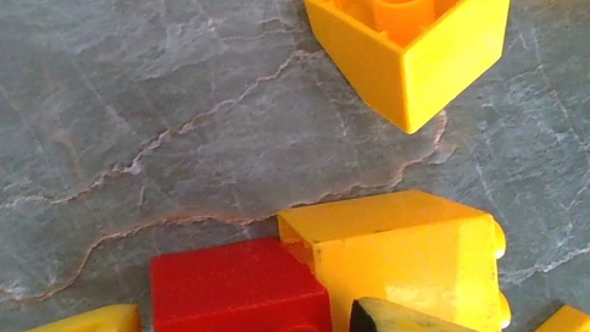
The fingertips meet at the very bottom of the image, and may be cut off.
The separation between the fingertips and the red brick near 235,319 measures 13 millimeters.
